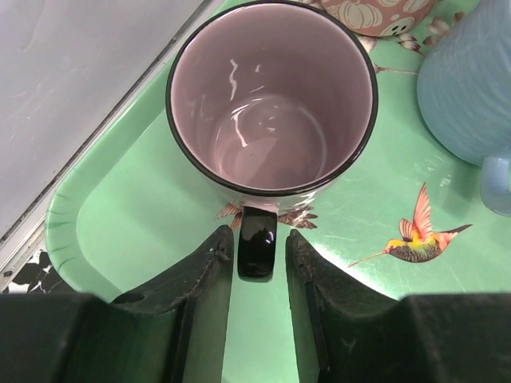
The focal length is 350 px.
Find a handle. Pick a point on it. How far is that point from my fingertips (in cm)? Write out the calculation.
Where the fingertips would meet: pixel (258, 236), depth ≈ 14.9 cm
Handle: pixel (254, 250), depth ≈ 13.5 cm
Ahead = object depth - fingertip depth = 13.5 - 14.9 = -1.4 cm
Right of the fingertips ≈ -0.1 cm
Down from the fingertips ≈ 0.4 cm
Straight-line distance = √(ahead² + right² + down²) = √((-1.4)² + (-0.1)² + 0.4²) = 1.5 cm
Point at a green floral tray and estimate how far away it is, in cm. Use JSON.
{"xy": [136, 209], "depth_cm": 22.1}
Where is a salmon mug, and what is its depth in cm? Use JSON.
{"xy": [273, 88], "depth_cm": 16.6}
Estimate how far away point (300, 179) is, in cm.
16.7
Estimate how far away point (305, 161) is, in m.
0.167
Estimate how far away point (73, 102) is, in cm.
24.3
